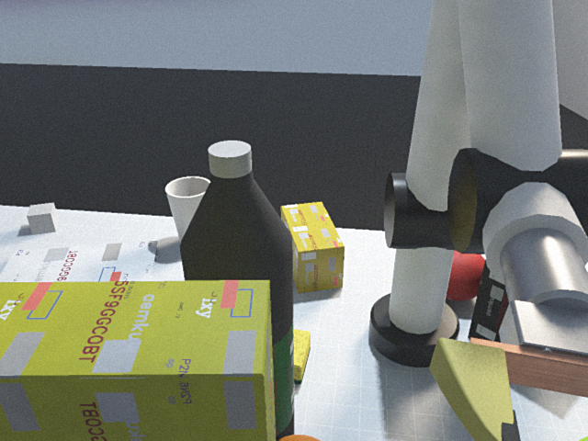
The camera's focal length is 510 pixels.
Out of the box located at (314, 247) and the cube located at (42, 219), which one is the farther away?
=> Seen from the camera, of the box located at (314, 247) and the cube located at (42, 219) the further one is the cube.
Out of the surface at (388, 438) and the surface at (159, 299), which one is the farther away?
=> Seen from the camera, of the surface at (388, 438) and the surface at (159, 299) the further one is the surface at (388, 438).
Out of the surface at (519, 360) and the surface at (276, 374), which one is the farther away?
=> Seen from the camera, of the surface at (519, 360) and the surface at (276, 374) the further one is the surface at (276, 374).
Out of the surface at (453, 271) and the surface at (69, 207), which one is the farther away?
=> Seen from the camera, of the surface at (453, 271) and the surface at (69, 207) the further one is the surface at (69, 207).
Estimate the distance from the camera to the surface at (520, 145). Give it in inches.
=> In camera coordinates, the surface at (520, 145) has a depth of 13.9 inches.
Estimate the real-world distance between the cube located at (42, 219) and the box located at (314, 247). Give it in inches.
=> In the real scene, the cube located at (42, 219) and the box located at (314, 247) are separated by 18.4 inches, point to point.
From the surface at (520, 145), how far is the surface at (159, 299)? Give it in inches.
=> Between the surface at (520, 145) and the surface at (159, 299), the distance is 10.4 inches.
